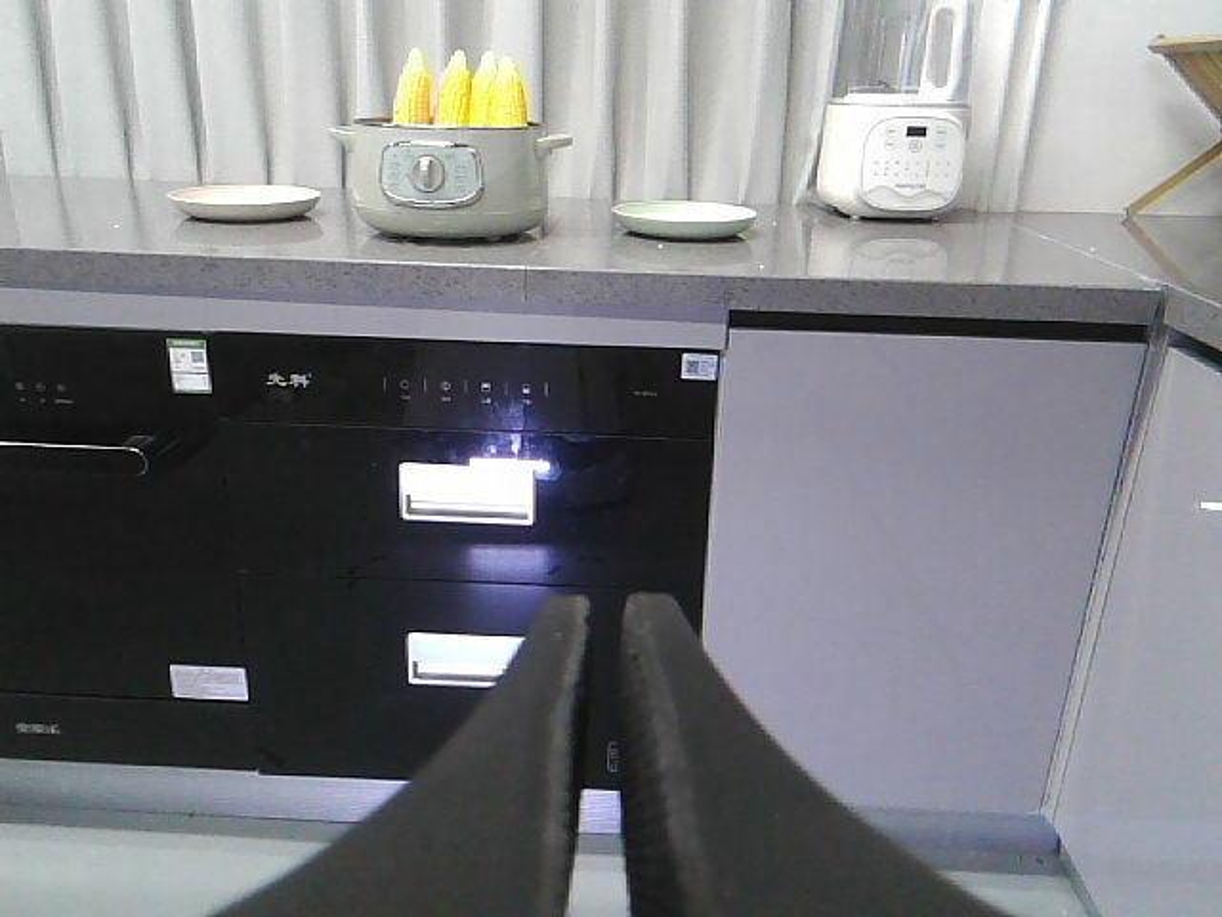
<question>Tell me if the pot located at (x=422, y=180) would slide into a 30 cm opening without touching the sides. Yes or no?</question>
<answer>Yes</answer>
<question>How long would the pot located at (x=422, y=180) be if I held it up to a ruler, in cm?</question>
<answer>24 cm</answer>
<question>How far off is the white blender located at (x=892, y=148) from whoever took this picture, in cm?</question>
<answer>137 cm</answer>
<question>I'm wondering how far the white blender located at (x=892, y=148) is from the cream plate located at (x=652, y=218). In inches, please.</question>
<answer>16 in</answer>
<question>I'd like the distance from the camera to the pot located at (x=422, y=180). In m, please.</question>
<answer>1.09 m</answer>
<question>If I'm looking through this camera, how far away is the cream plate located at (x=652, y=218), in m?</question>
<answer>1.20 m</answer>
